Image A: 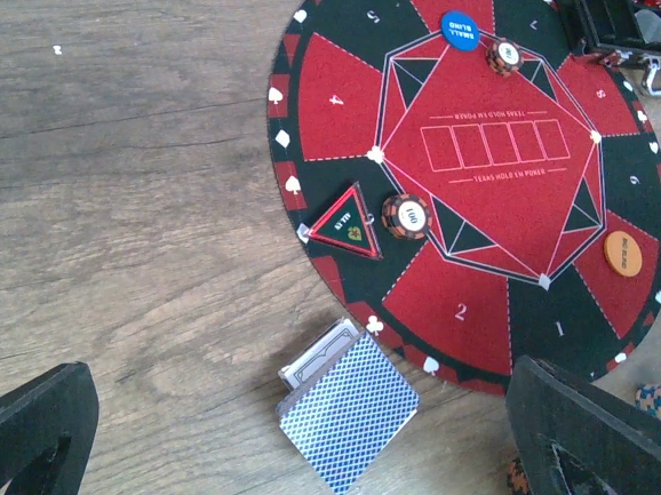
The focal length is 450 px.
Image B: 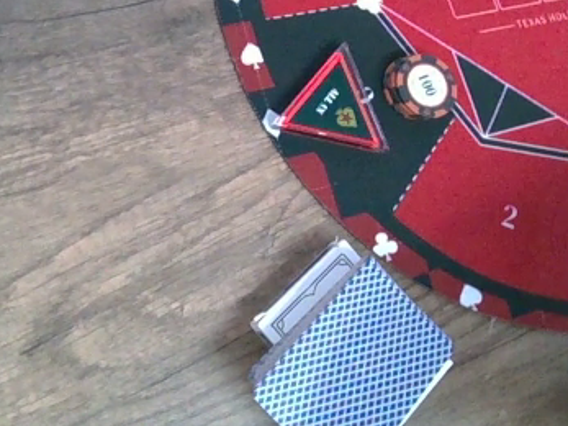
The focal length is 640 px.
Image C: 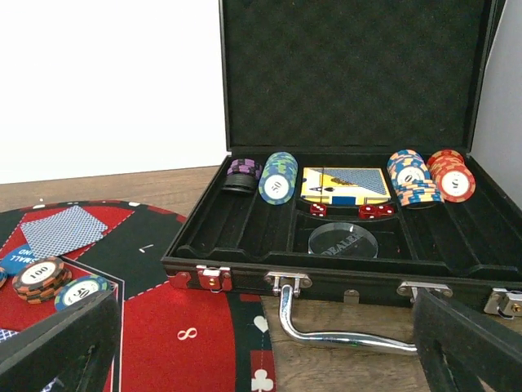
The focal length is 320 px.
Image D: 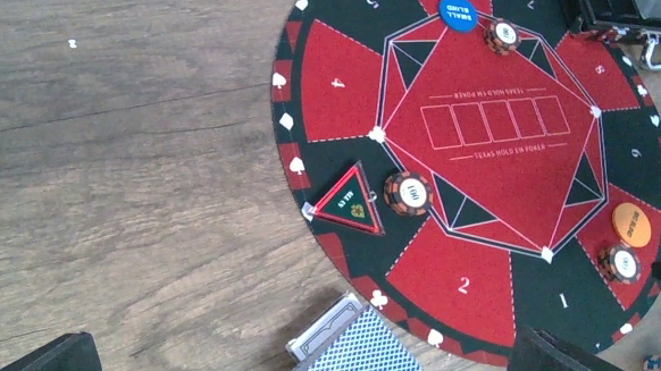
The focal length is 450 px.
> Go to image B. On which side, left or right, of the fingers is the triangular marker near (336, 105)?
right
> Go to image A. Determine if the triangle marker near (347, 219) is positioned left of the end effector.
nope
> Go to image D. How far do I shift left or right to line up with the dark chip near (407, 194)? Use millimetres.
92 millimeters right
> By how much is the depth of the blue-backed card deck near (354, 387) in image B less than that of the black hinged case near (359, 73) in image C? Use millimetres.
68 millimeters
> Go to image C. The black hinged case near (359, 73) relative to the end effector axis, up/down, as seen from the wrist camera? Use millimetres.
44 millimeters up
